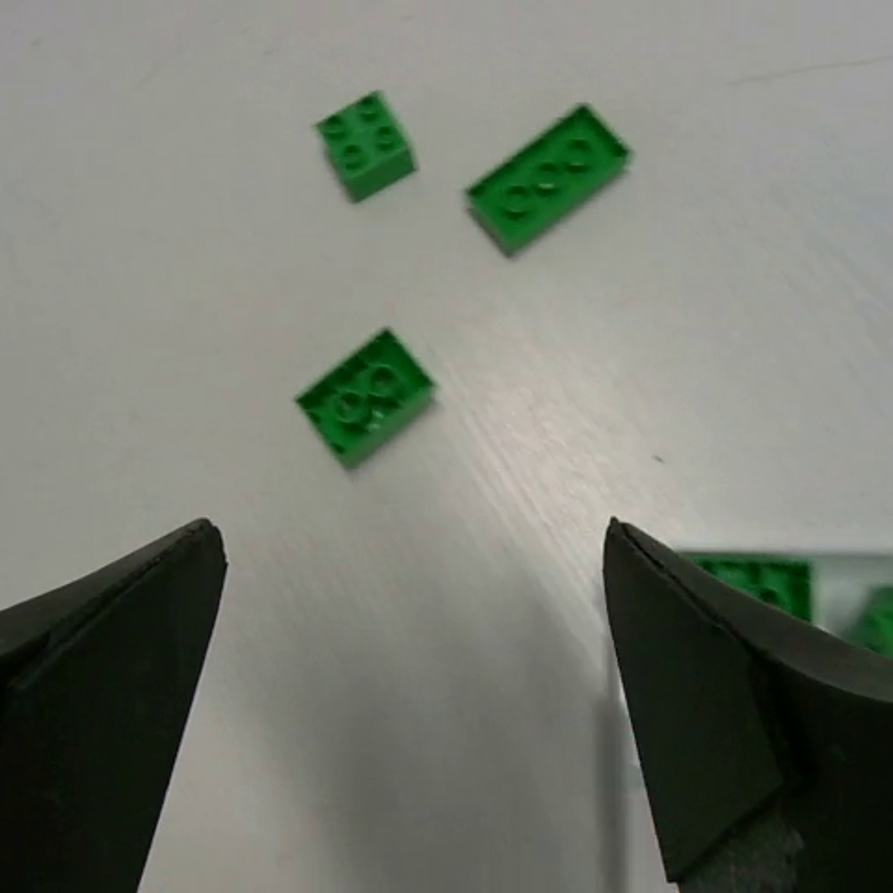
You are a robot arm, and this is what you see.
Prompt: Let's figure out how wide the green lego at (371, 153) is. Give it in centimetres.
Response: approximately 3.1 centimetres

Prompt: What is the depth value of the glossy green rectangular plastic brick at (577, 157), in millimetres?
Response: approximately 305 millimetres

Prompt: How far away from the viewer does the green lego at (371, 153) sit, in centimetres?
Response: approximately 30.4 centimetres

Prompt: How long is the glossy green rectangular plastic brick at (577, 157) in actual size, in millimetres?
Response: approximately 67 millimetres

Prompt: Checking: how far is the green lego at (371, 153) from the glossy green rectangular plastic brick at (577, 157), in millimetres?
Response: approximately 87 millimetres

